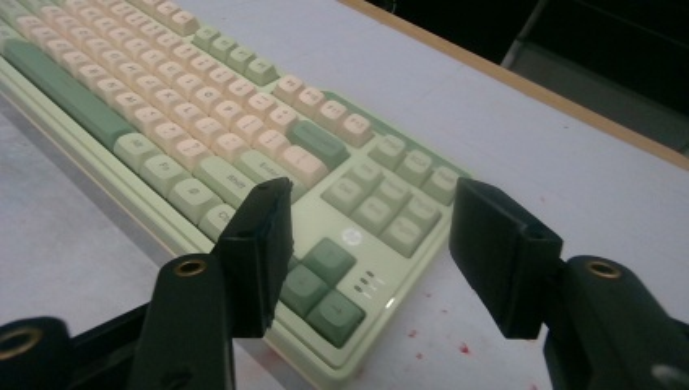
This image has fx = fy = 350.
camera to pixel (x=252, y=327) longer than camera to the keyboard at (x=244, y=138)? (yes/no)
No.

